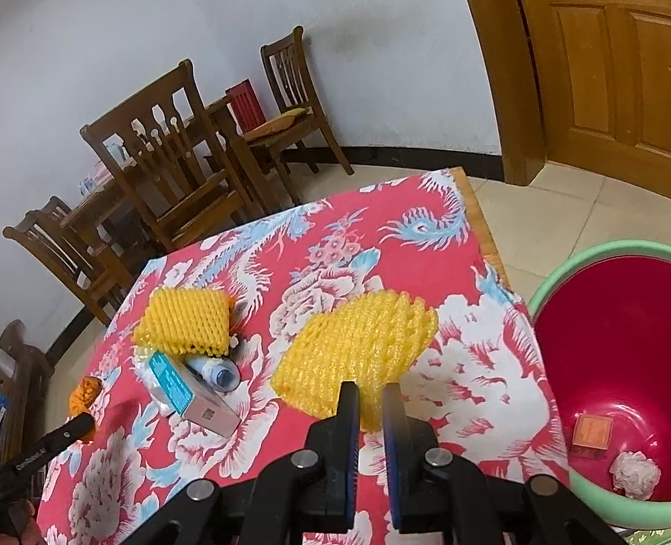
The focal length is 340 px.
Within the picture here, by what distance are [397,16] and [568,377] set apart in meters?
1.444

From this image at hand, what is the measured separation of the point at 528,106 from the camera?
1099 mm

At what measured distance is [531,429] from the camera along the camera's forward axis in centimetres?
15.1

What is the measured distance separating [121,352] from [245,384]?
10.35 inches

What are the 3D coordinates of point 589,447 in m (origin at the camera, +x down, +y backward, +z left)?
(0.203, -0.279, -0.300)

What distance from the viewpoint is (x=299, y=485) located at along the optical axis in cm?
6.7

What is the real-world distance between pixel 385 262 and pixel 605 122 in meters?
1.352

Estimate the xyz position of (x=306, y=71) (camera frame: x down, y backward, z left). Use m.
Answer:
(-1.056, -1.553, 0.175)

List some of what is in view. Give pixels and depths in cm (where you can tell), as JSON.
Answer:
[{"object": "yellow net", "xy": [356, 349]}, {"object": "bin", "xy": [649, 382], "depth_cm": 26.3}]

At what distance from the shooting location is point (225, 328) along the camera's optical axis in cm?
28.9

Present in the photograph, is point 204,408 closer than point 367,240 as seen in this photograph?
Yes

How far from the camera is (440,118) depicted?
1.365 meters

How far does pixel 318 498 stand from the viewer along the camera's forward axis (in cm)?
6.5

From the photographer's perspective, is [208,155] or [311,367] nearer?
[311,367]

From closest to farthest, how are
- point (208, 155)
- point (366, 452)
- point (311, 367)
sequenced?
point (311, 367) → point (366, 452) → point (208, 155)

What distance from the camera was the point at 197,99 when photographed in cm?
98.6

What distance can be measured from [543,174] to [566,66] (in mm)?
516

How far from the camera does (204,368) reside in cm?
26.1
